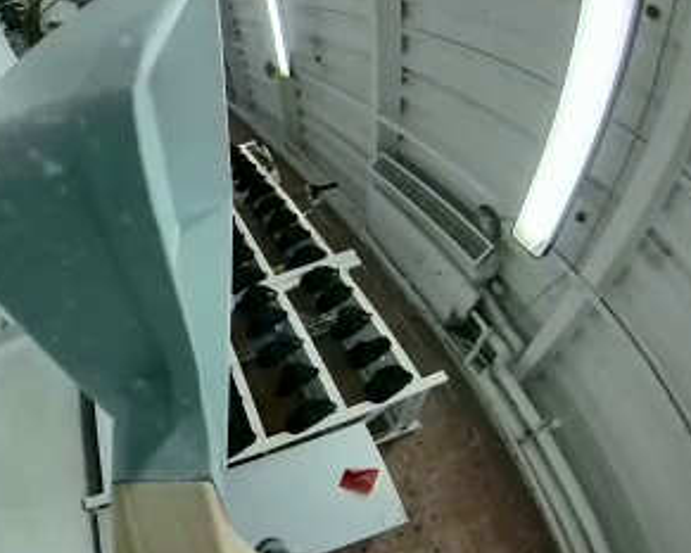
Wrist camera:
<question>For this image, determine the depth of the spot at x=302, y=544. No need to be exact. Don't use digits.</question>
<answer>one hundred thirty-five centimetres</answer>
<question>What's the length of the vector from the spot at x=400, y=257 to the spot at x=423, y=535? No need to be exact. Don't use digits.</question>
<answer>two hundred eleven centimetres</answer>
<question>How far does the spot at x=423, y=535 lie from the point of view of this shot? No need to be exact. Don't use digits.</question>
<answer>one hundred ninety-three centimetres</answer>
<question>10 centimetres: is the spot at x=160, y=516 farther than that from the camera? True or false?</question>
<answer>false</answer>
